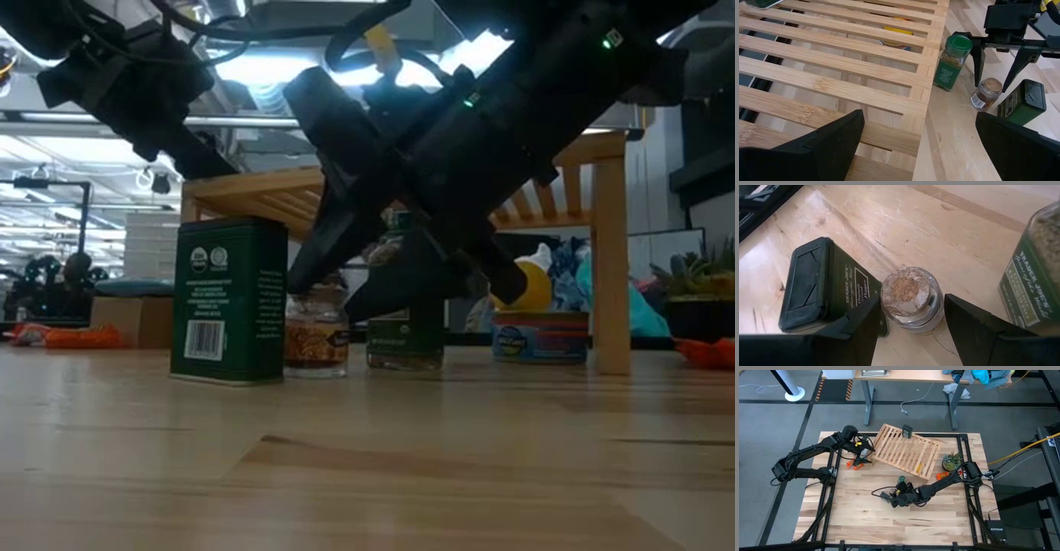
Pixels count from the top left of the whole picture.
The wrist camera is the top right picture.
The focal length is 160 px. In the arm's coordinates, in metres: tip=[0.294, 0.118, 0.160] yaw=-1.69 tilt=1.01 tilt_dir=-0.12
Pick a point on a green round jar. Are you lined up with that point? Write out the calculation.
Green round jar: at (952, 65)
Where the gripper would land if lowered straight down: (915, 122)
Gap right in the image ≈ 0.082 m
Gap up in the image ≈ 0.163 m
Image right, in the arm's axes = (cos(yaw), sin(yaw)) = (cos(-1.69), sin(-1.69)) = (-0.119, -0.993)
Image up, in the arm's axes = (-sin(yaw), cos(yaw)) = (0.993, -0.119)
Move = gap right × image right + gap up × image up = 0.082 × (-0.119, -0.993) + 0.163 × (0.993, -0.119) = (0.152, -0.101) m
Target = tip + move = (0.294, 0.118) + (0.152, -0.101) = (0.446, 0.017) m
Length of the move = √(0.152² + (-0.101)²) = 0.182 m
Lined up (within 0.02 m)? 0.182 ≥ 0.02, so no
